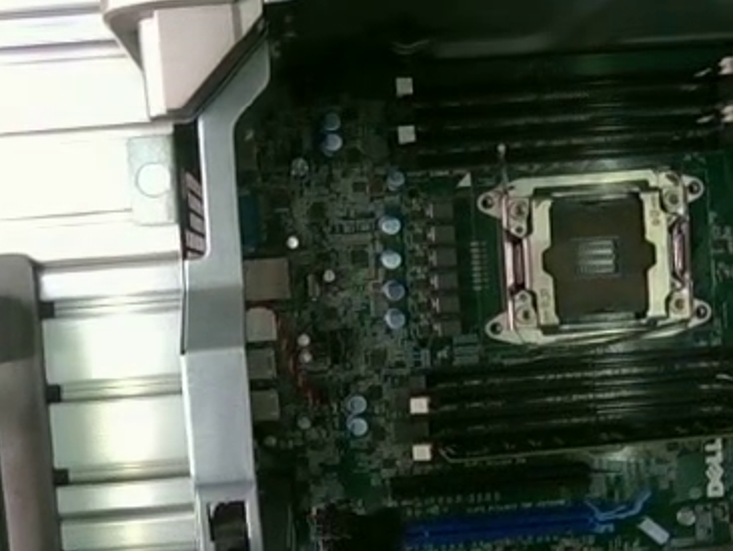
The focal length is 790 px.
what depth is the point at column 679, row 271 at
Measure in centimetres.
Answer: ~35.7 centimetres
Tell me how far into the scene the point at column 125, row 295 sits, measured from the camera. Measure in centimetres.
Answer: ~35.8 centimetres
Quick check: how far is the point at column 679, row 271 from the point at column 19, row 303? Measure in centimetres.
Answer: ~29.7 centimetres
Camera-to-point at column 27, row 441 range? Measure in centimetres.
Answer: ~35.2 centimetres
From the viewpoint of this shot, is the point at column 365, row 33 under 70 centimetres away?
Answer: yes
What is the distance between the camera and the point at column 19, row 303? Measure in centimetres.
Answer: ~35.1 centimetres
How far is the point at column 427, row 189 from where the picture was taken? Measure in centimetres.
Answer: ~35.1 centimetres
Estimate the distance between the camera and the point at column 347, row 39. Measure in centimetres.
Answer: ~30.9 centimetres
